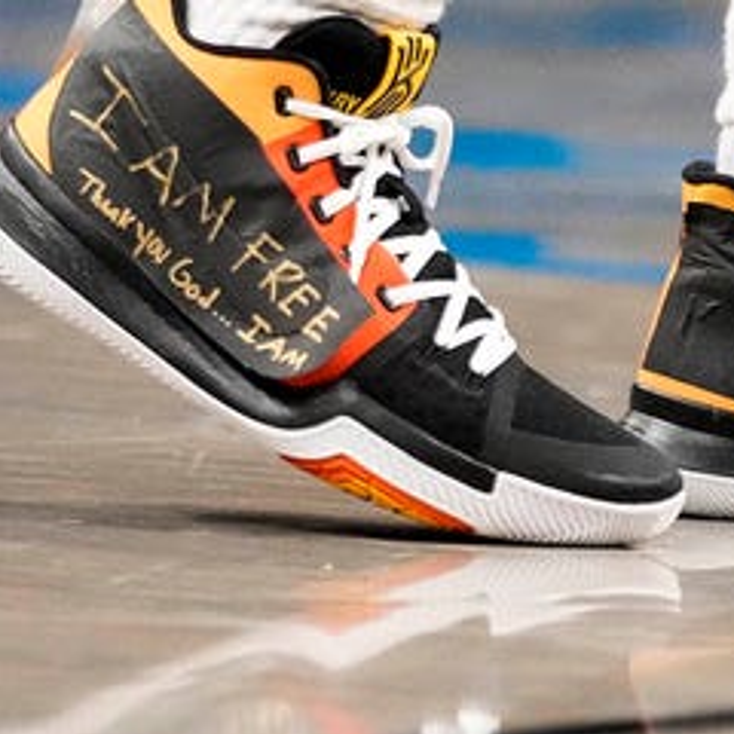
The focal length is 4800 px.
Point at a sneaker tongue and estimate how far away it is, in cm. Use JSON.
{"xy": [365, 62], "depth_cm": 183.7}
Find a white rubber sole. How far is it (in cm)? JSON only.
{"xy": [331, 438], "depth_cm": 183.0}
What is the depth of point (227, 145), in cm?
182.8
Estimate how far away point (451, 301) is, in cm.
185.0
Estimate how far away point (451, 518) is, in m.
1.847
